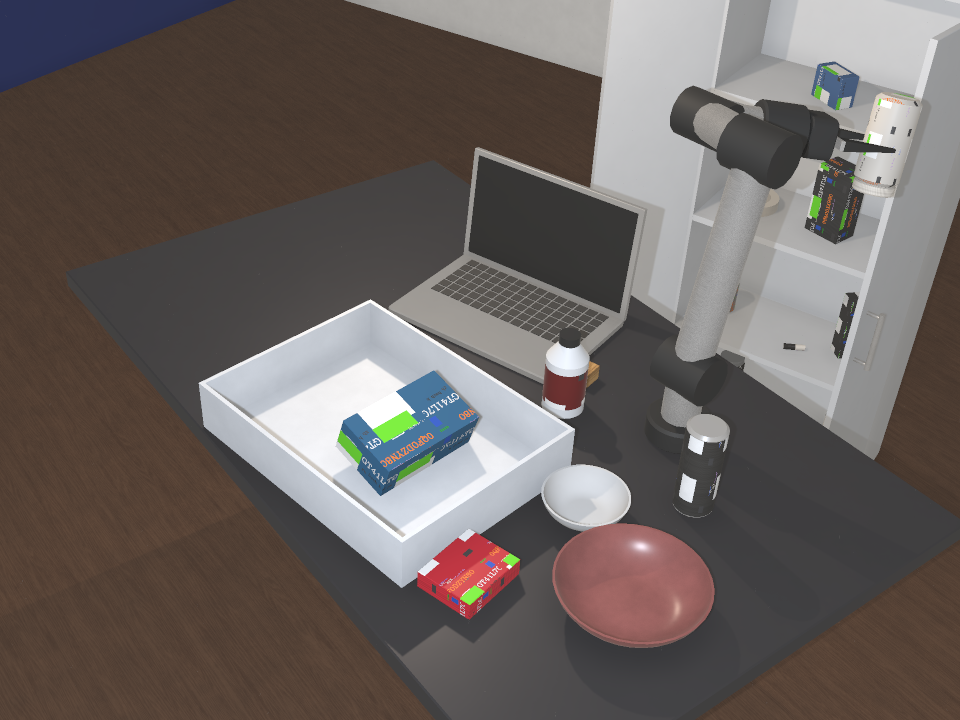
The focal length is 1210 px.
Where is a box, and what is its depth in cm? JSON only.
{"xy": [406, 432], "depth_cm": 154.4}
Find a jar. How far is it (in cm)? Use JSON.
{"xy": [890, 133], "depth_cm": 165.7}
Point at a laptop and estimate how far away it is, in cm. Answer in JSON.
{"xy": [531, 267], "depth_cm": 193.2}
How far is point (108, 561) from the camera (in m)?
2.652
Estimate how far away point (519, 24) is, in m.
4.986
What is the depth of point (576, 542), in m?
1.441
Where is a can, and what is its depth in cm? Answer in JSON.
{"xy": [700, 465], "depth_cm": 148.2}
